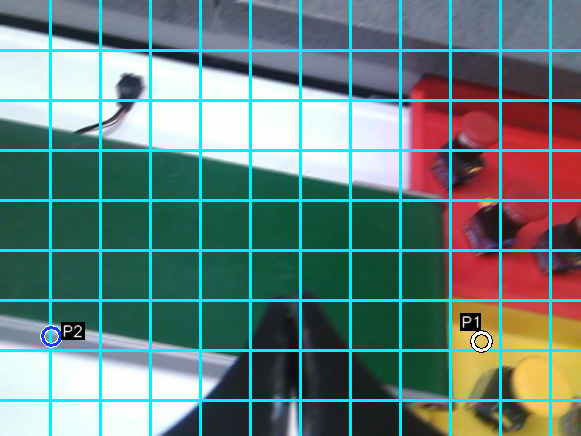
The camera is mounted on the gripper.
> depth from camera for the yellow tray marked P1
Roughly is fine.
Around 372 mm.
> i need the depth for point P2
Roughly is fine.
I'd say 292 mm.
